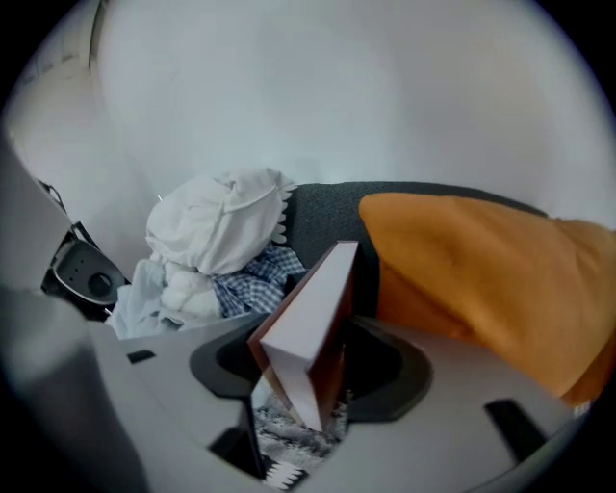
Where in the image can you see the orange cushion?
(481, 279)

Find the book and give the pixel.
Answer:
(306, 323)

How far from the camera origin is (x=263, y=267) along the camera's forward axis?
20.3 cm

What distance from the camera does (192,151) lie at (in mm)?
261
